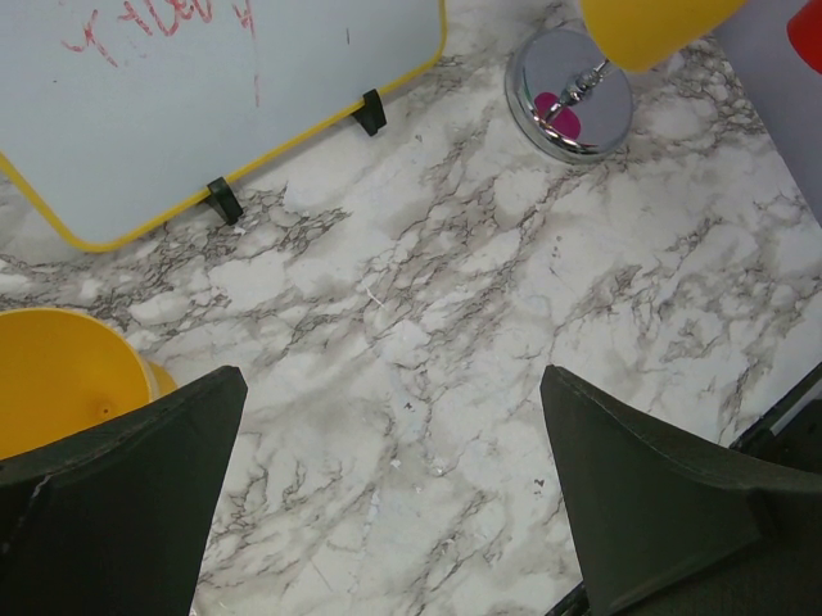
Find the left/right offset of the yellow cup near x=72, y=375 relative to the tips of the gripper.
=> Left by 0.184 metres.
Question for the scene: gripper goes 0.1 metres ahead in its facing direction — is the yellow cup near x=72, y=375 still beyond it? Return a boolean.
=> False
